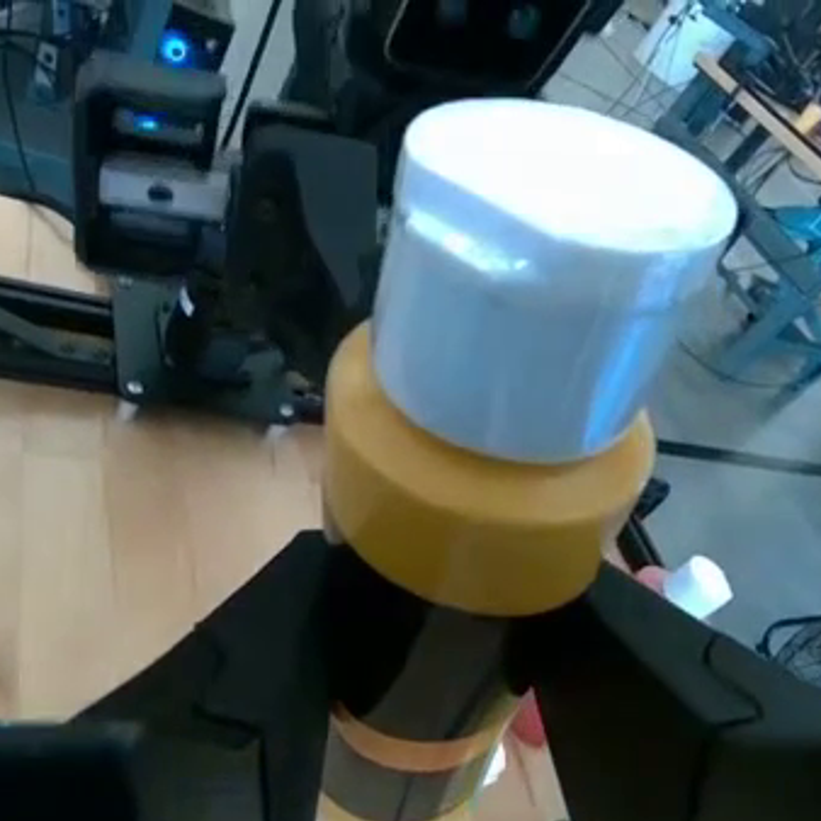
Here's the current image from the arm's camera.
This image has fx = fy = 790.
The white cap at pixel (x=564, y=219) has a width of 0.024 metres.
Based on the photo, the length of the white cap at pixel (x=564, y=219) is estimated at 0.034 metres.
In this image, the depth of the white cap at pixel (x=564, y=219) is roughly 0.059 metres.
